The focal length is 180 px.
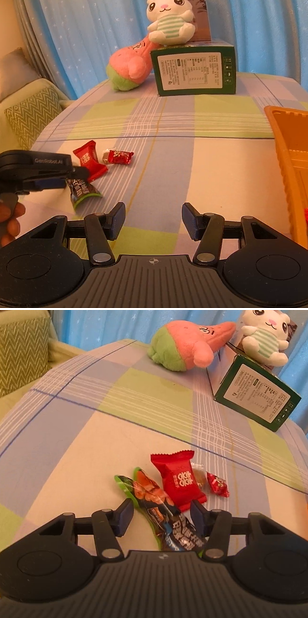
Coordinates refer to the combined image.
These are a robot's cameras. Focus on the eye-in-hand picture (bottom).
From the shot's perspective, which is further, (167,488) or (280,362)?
(280,362)

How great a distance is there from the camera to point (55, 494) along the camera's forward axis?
0.155 meters

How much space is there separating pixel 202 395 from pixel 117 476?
11.21 inches

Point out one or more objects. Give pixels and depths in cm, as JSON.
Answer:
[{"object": "red snack packet", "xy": [179, 480], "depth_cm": 17.4}, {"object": "small red candy", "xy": [217, 485], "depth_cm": 19.7}, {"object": "long green-and-dark snack packet", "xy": [158, 507], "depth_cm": 15.4}]

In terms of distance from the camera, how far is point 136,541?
0.505 ft

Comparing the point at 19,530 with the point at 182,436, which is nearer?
the point at 19,530

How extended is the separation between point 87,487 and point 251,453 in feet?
0.907

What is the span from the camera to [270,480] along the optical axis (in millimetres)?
263

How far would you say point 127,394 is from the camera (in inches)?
11.02

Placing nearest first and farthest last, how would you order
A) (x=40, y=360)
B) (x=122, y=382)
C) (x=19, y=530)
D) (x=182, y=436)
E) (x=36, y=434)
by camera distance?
1. (x=19, y=530)
2. (x=36, y=434)
3. (x=182, y=436)
4. (x=122, y=382)
5. (x=40, y=360)

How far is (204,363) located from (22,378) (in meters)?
0.906

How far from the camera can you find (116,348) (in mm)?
406

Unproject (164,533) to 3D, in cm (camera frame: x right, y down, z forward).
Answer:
(0.8, 6.0, 14.5)

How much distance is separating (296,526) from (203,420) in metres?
0.257

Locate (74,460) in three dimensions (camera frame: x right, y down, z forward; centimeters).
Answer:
(-8.8, -0.3, 18.3)

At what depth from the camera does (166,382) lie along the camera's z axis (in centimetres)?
34.9

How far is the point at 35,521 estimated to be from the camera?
0.434 ft

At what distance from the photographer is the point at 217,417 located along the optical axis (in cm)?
32.5
